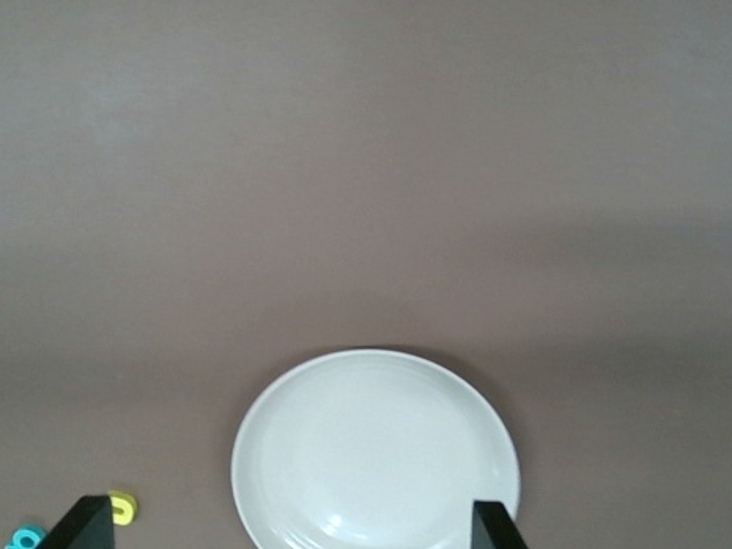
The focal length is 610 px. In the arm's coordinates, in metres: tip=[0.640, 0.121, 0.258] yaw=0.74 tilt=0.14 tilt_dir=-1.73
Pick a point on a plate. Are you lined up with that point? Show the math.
Plate: at (367, 450)
Going straight down, the gripper lands at: (359, 302)
Gap right in the image ≈ 0.006 m
Gap up in the image ≈ -0.109 m
Image right, in the arm's axes = (cos(yaw), sin(yaw)) = (cos(0.74), sin(0.74)) = (0.738, 0.674)
Image up, in the arm's axes = (-sin(yaw), cos(yaw)) = (-0.674, 0.738)
Move = gap right × image right + gap up × image up = 0.006 × (0.738, 0.674) + (-0.109) × (-0.674, 0.738) = (0.078, -0.076) m
Goal = tip + move = (0.640, 0.121) + (0.078, -0.076) = (0.718, 0.045) m
Length of the move = √(0.078² + (-0.076)²) = 0.109 m
Lined up (within 0.02 m)? 0.109 ≥ 0.02, so no
